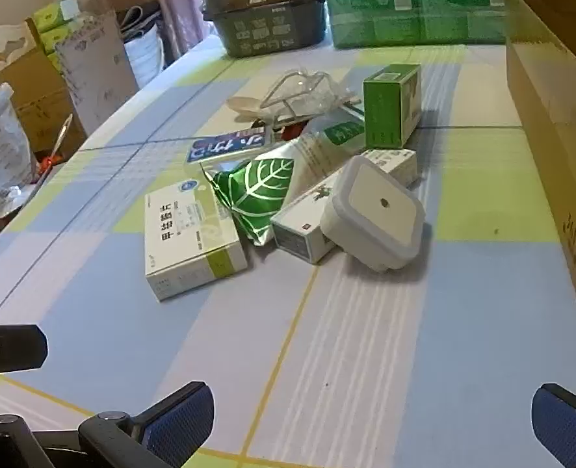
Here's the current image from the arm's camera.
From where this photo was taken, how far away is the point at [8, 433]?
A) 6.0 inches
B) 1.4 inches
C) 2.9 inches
C
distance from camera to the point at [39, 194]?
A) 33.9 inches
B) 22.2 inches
B
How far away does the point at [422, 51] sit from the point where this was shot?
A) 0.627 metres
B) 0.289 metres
A
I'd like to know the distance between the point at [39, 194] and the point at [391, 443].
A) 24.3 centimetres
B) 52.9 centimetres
B
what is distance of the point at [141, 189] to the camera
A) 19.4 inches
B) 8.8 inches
A
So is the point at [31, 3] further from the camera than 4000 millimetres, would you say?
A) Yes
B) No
B
